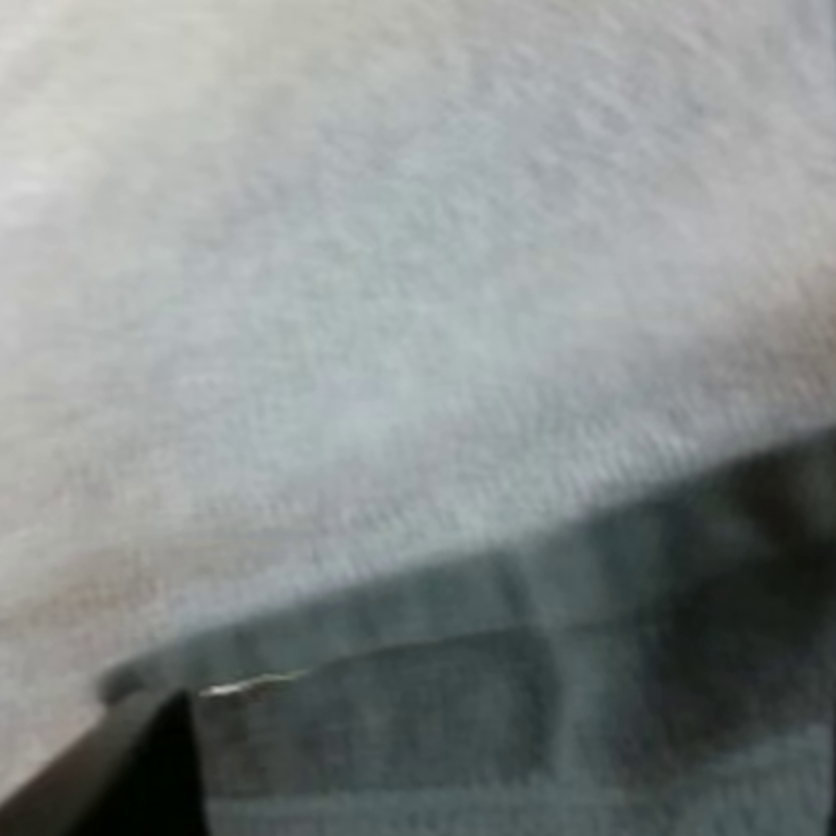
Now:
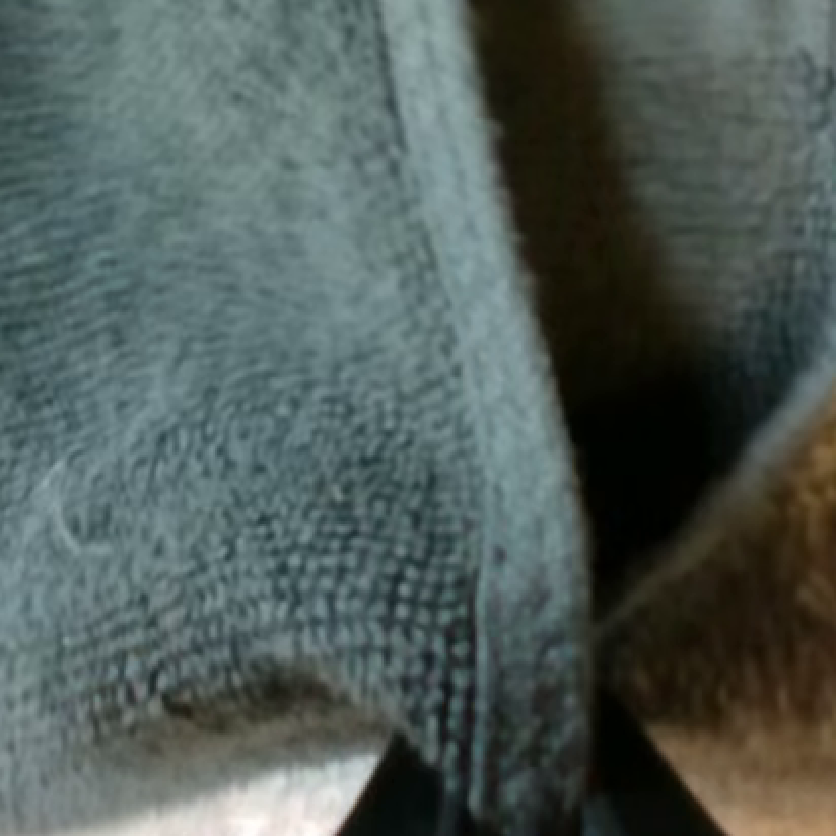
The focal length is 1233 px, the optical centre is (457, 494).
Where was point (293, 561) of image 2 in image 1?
out of view
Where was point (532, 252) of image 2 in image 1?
out of view
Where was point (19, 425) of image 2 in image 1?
out of view
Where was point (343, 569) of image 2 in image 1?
out of view
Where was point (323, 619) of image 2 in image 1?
out of view
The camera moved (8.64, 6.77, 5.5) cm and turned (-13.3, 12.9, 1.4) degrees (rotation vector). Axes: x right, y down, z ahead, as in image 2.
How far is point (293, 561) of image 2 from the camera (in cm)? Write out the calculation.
Match in image 1: out of view, so can't triangulate
Depth ≈ 12.7 cm
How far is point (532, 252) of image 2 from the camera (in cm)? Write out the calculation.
Match in image 1: out of view, so can't triangulate
Depth ≈ 13.2 cm
